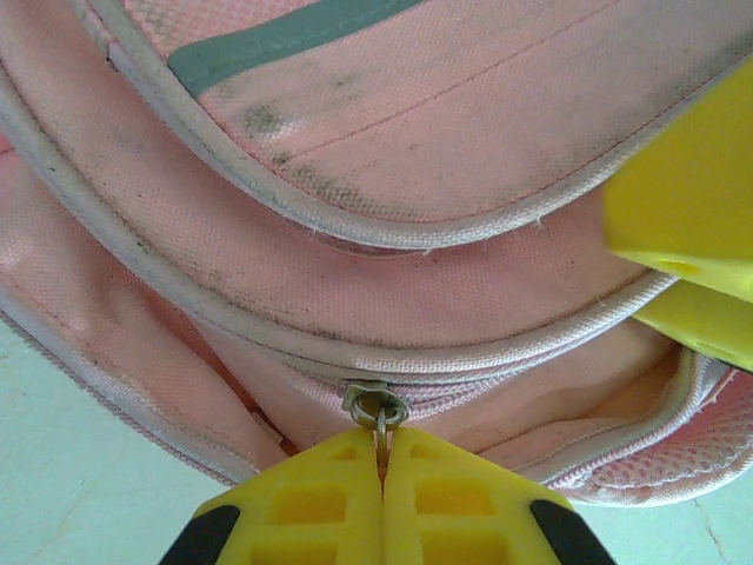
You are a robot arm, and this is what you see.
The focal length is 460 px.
### In 3D, how far are the fingertips from the backpack at (166, 150)?
7.5 centimeters

### Estimate the straight-line distance from the gripper tips to the metal zip slider at (374, 406).
1.0 centimeters

